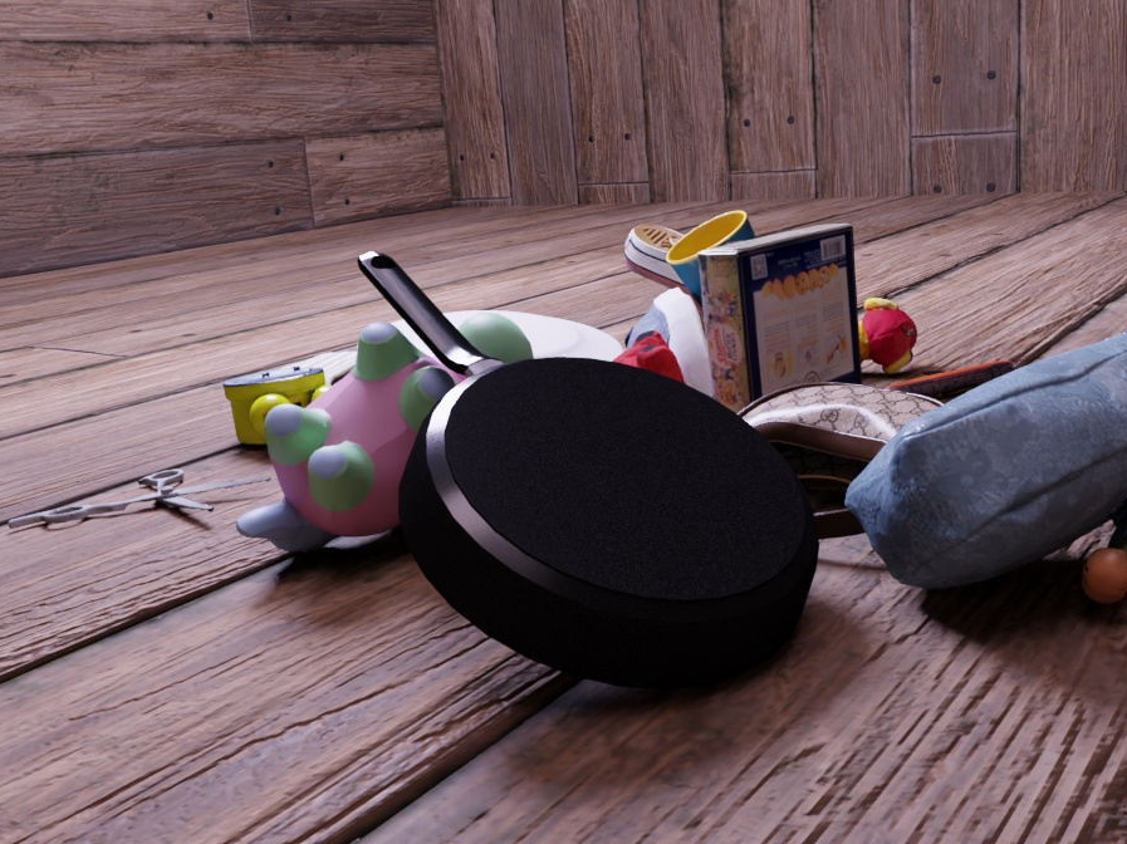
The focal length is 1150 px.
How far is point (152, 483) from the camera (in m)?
0.801
